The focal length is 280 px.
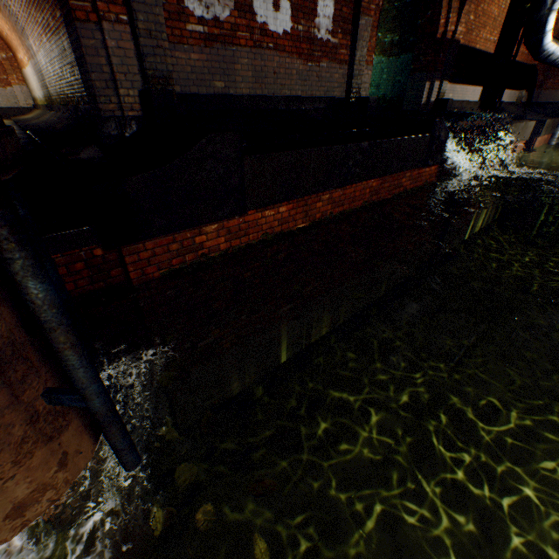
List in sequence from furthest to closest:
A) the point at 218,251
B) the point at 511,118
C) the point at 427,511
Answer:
the point at 511,118 → the point at 427,511 → the point at 218,251

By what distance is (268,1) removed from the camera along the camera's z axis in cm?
506

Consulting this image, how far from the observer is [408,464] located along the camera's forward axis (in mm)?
5262

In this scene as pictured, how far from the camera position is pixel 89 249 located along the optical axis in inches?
117

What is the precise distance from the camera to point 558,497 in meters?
4.97

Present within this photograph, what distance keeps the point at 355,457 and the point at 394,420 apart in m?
1.23

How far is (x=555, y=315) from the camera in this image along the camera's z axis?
9.09 metres

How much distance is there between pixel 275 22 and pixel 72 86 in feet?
21.2

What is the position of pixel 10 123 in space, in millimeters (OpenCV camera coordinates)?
(-12049, -6994, 12539)

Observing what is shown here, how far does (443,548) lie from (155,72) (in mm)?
8562

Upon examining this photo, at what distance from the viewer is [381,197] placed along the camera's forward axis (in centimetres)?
605

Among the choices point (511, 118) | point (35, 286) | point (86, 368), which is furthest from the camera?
point (511, 118)

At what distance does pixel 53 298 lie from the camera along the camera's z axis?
0.97 m

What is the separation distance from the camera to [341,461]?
517 cm

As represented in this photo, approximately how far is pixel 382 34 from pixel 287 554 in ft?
49.3

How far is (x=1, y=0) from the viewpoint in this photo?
9969 millimetres

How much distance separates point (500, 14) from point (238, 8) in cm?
1206

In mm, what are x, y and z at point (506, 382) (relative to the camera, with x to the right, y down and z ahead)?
(5537, 2507, 6828)

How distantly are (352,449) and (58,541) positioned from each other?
16.8ft

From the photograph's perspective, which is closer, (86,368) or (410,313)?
(86,368)

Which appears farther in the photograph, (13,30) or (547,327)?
(13,30)

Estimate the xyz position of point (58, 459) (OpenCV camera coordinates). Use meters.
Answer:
(-1.11, 0.90, 1.40)

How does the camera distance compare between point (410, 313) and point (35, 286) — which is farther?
point (410, 313)
